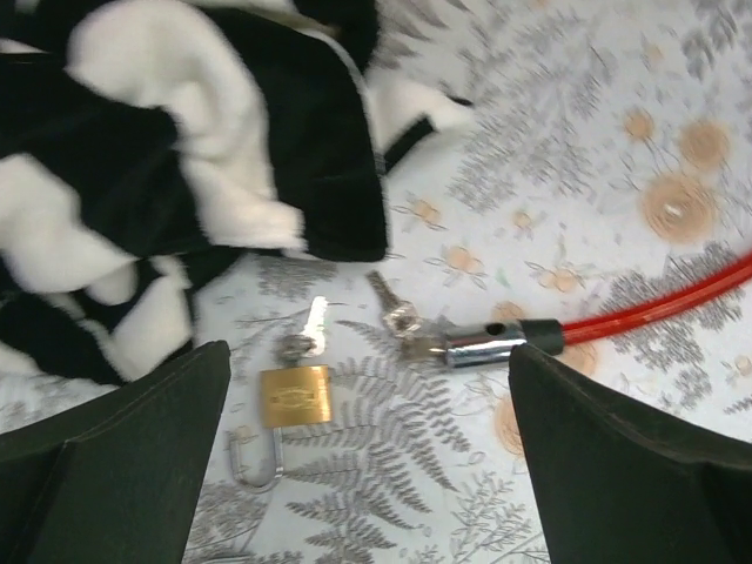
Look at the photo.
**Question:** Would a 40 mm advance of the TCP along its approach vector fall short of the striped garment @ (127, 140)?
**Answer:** yes

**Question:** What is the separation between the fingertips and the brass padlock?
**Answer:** The brass padlock is 136 mm away.

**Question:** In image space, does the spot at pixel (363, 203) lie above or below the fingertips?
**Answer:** In the image, the spot at pixel (363, 203) is above the fingertips.

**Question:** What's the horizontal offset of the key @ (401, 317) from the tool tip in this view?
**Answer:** Best guess: 16 mm right.

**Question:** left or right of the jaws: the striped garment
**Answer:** That's left.

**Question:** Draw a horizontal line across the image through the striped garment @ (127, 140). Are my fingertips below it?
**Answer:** Yes.

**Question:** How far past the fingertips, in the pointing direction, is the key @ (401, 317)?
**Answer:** It's 89 mm.

